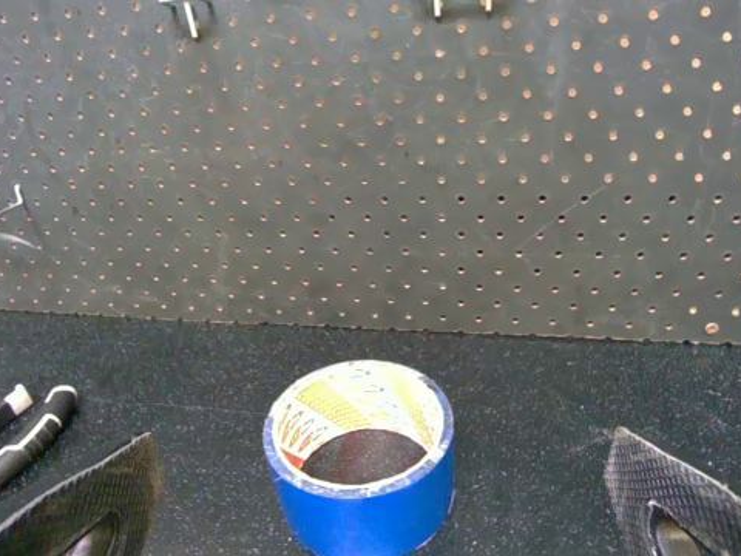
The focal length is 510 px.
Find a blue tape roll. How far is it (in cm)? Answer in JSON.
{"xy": [377, 518], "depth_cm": 21.3}
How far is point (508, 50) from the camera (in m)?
0.289
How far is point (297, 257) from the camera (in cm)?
37.5
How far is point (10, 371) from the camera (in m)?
0.381
